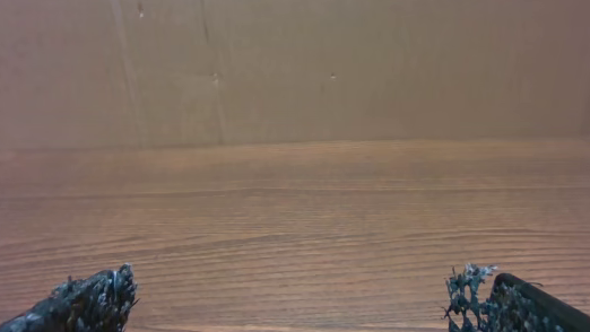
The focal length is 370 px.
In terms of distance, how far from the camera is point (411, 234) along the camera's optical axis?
1.278 ft

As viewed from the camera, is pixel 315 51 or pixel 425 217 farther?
pixel 315 51

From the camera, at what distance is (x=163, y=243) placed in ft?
1.349

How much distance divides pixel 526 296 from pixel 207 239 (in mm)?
367

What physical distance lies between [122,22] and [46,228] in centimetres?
32.3

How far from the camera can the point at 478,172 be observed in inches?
19.46

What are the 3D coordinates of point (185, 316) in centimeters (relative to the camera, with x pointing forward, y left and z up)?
(31.8, 9.2, -12.8)

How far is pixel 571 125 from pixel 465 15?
0.266 metres

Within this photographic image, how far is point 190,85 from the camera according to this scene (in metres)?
0.607

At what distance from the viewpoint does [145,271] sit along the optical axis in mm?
373

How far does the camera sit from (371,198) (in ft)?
1.508

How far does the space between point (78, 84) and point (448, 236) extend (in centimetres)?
61.5

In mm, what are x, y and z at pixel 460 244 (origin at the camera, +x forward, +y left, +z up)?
(368, -170, -80)

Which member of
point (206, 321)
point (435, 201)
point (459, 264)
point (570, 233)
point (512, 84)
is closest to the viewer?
point (206, 321)

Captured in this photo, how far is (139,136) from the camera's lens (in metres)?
0.656

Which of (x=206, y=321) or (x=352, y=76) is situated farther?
(x=352, y=76)

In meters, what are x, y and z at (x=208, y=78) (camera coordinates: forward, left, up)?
(0.599, 0.140, 0.143)

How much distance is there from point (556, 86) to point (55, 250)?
725 mm

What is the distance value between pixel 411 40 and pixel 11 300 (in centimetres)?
57.4

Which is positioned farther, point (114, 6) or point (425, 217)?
point (114, 6)

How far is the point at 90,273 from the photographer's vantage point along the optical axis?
0.376m

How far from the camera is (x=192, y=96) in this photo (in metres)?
0.616

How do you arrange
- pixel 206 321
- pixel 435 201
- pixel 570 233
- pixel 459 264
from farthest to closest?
pixel 435 201 → pixel 570 233 → pixel 459 264 → pixel 206 321
